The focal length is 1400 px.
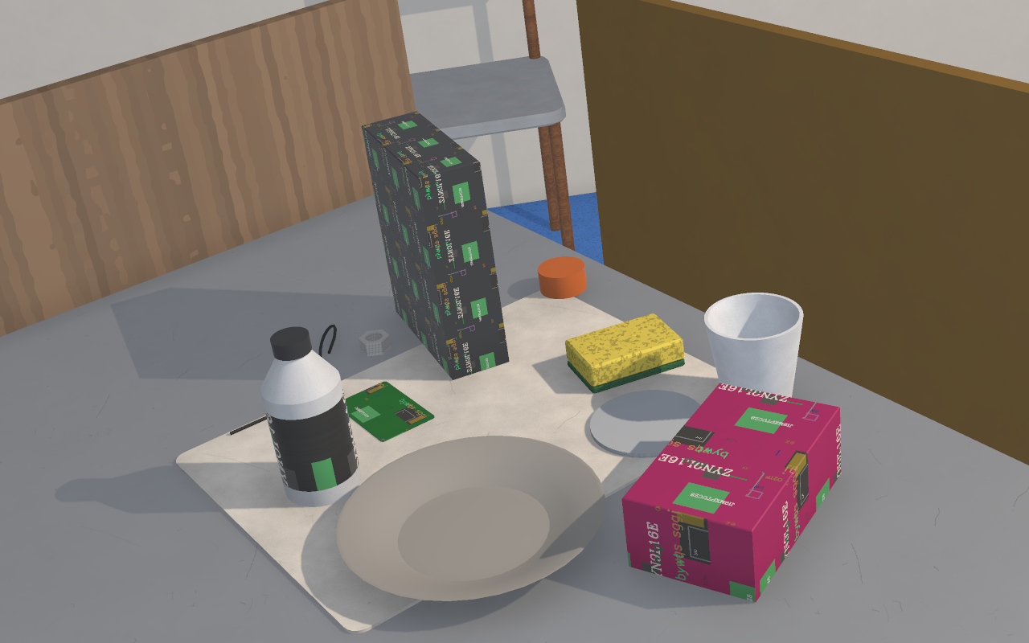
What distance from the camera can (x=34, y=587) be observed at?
106.4 centimetres

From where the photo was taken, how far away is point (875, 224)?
58.25 inches

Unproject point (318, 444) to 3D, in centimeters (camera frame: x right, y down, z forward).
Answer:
(-15.1, 9.5, 108.1)

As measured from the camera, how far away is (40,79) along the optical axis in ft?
11.461

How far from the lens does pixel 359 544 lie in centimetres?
103.0

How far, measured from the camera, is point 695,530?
3.102 ft

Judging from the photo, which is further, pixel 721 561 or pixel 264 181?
pixel 264 181

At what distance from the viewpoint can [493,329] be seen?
1248 millimetres

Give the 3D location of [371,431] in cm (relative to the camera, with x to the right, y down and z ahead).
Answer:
(-12.2, 9.4, 119.4)

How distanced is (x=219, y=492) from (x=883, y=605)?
0.533 m

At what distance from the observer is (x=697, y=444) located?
1015 millimetres

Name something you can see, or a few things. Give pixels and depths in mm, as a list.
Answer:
- coaster (641, 422): 1148 mm
- plate (470, 518): 1062 mm

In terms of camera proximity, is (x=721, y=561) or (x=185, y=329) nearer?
(x=721, y=561)

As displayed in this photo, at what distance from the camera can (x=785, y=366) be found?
111.6 cm

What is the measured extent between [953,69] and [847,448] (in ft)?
1.463

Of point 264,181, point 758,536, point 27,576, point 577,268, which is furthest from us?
point 264,181

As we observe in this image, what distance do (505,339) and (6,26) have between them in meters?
2.603

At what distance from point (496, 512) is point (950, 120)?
616 millimetres
